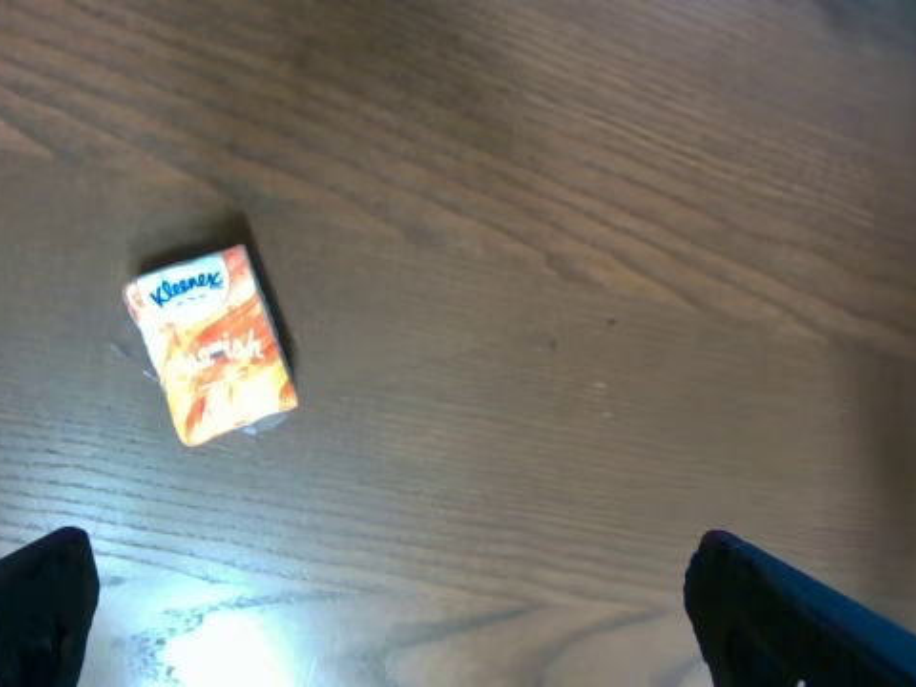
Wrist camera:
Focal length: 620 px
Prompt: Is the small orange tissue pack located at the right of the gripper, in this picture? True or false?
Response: false

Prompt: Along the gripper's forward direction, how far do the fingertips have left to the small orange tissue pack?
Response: 16.7 cm

